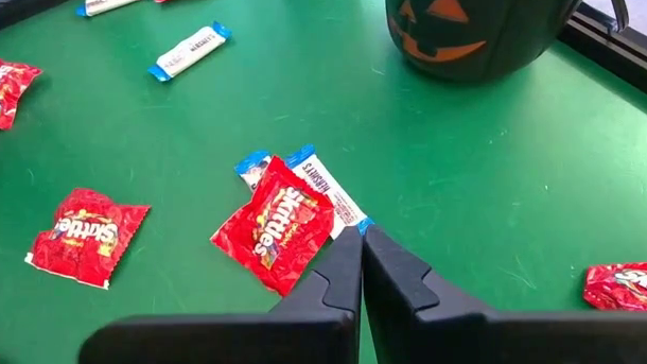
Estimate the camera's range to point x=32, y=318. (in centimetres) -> about 26.0 centimetres
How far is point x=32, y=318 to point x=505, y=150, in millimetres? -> about 391 millimetres
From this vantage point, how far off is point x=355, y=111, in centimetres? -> about 31.7 centimetres
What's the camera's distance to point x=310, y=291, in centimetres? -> about 6.5 centimetres
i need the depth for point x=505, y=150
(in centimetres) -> about 28.0 centimetres
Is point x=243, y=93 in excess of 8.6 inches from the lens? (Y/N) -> Y
